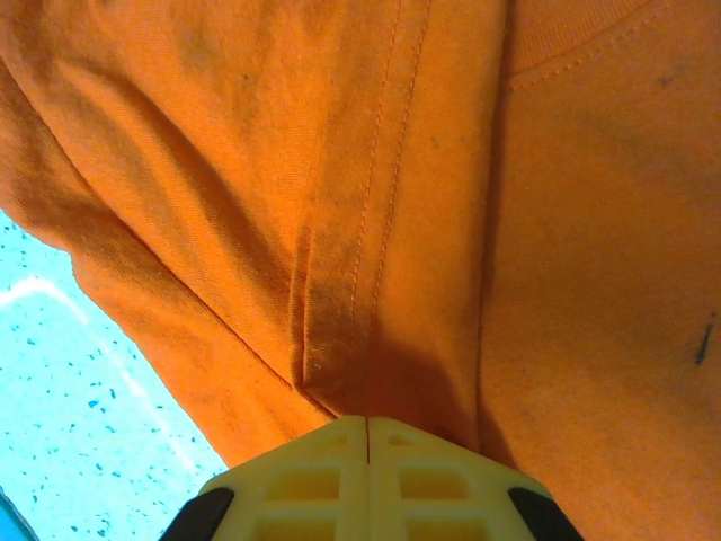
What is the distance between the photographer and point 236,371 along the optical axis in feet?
0.43

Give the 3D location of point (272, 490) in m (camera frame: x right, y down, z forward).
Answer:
(-0.013, 0.032, 0.065)

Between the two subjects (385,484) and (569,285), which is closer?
(385,484)

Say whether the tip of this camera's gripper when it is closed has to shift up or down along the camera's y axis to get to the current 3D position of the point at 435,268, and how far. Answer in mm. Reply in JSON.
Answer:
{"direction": "up", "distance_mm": 36}

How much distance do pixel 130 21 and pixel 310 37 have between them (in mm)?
49

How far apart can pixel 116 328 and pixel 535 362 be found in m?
0.14

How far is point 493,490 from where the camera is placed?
0.202 ft

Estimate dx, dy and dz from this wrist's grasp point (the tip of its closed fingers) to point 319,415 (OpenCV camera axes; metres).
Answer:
(-0.013, 0.004, 0.028)

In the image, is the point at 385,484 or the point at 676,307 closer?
the point at 385,484

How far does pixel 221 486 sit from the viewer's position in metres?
0.06

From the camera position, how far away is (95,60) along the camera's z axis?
11.9 centimetres

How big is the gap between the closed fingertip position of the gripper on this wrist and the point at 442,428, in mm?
40

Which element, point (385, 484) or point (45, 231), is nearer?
point (385, 484)

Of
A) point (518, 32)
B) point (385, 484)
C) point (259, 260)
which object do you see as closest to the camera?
point (385, 484)

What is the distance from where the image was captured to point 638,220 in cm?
10.8

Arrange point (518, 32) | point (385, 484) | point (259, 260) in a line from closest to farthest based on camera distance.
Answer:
1. point (385, 484)
2. point (518, 32)
3. point (259, 260)

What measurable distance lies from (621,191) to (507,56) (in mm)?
43

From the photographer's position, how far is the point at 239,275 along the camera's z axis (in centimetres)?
12.3

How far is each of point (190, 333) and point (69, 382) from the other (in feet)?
0.22

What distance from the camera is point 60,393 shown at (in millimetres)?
163

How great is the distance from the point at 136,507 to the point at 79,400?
0.05 metres

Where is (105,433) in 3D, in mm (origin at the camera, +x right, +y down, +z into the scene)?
(-96, 59, 162)

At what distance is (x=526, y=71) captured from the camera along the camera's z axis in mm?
105

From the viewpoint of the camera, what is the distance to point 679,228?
107mm

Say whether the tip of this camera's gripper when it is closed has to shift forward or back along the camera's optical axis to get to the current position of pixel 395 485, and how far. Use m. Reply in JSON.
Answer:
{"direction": "back", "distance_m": 0.029}

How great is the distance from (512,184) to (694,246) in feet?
0.15

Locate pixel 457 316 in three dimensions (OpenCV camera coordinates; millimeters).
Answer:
(25, 11, 117)
